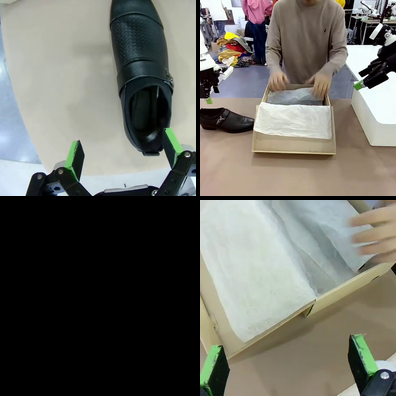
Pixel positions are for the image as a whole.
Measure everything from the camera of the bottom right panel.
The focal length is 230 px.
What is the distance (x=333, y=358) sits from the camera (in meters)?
0.447

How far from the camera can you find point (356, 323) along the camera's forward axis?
0.469 m

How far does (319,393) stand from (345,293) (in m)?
0.203

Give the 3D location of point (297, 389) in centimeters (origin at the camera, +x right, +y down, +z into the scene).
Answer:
(-0.1, 17.8, 42.9)

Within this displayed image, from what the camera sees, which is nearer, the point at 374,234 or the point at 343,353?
the point at 374,234

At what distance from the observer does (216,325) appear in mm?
463

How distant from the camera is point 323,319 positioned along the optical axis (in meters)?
0.475

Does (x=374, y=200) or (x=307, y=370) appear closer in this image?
(x=307, y=370)

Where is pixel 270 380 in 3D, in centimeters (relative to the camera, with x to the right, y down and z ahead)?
(-5.2, 16.3, 43.7)

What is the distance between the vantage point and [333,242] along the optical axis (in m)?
0.452

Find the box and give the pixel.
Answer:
[208, 310]

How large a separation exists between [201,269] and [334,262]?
11.95 inches

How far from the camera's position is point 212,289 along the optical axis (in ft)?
1.619

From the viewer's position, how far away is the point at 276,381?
43.6 centimetres

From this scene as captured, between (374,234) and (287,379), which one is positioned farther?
(287,379)

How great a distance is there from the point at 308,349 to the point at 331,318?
0.081m

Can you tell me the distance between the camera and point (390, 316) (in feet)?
1.542

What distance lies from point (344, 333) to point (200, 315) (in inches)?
11.88
